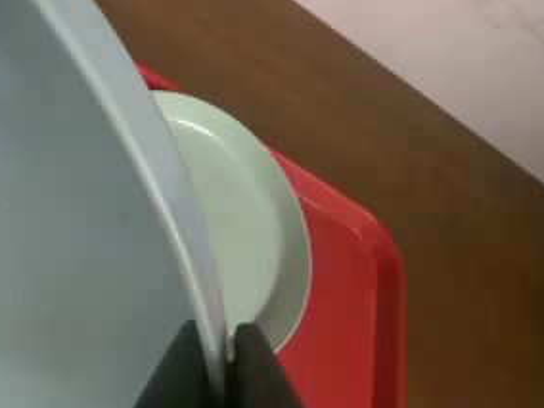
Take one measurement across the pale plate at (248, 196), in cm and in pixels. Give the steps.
Real size ≈ 16.9 cm
Opposite edges: (212, 106), (287, 339)
Size in pixels = √((287 - 212)² + (339 - 106)²) = 245 px
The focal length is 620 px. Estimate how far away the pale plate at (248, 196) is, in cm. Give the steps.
Distance = focal length · real size / size in pixels = 620 · 16.9 / 245 = 42.8 cm
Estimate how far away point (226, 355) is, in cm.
8.1
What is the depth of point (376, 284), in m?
0.49
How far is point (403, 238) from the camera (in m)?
0.55
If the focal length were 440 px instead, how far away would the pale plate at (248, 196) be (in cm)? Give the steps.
Distance = focal length · real size / size in pixels = 440 · 16.9 / 245 = 30.4 cm
